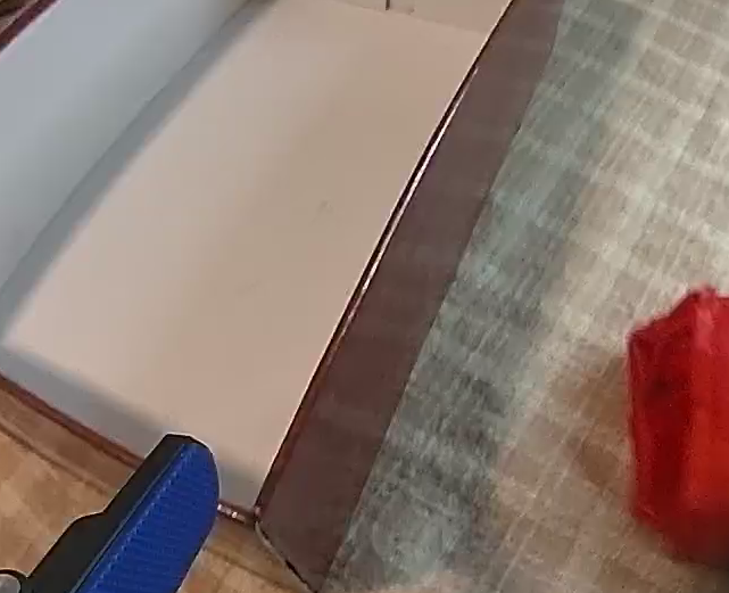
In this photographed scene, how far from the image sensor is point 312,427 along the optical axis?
0.153 metres

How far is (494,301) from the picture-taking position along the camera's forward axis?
0.913ft

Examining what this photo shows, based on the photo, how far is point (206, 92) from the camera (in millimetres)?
350

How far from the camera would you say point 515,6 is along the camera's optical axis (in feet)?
0.727

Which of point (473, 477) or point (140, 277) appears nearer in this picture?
point (473, 477)

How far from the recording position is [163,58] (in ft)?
1.125

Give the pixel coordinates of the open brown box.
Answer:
(414,254)

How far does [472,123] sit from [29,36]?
0.182 m

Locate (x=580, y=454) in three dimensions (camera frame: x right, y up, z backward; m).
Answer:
(0.076, -0.058, -0.241)

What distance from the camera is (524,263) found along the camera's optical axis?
287mm

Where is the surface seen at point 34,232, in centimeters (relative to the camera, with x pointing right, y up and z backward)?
(-15.5, 2.6, -29.9)

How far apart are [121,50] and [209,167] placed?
2.87 inches

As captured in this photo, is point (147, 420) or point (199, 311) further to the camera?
point (199, 311)

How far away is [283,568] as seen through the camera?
17.7 cm

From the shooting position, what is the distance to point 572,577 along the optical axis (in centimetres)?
21.7

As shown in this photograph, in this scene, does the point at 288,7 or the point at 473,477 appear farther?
the point at 288,7

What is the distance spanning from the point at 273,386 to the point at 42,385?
0.098 meters

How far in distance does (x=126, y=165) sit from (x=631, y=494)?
0.265 metres
